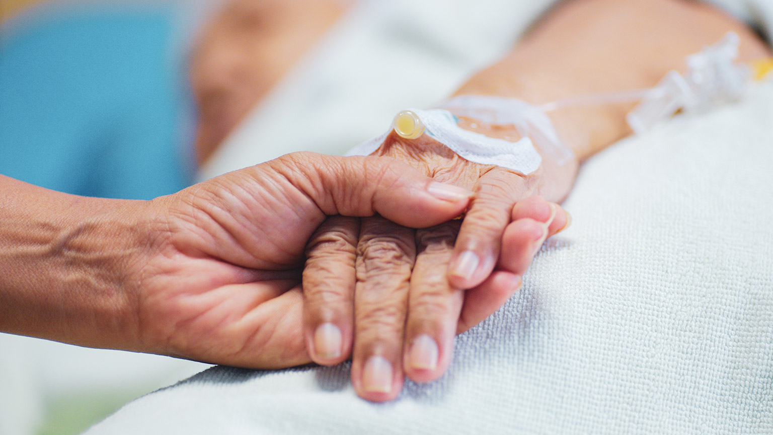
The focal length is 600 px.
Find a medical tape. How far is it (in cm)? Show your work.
Location: (467, 143)
Opposite edges: (353, 148), (541, 157)
Span in pixels = sqrt((541 - 353)**2 + (157 - 148)**2) = 188 px
Real span ~ 7.5 cm
Depth = focal length * real span / span in pixels = 600 * 7.5 / 188 = 23.9 cm
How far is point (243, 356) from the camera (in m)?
0.205
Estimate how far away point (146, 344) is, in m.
0.207
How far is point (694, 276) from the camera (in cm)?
21.4
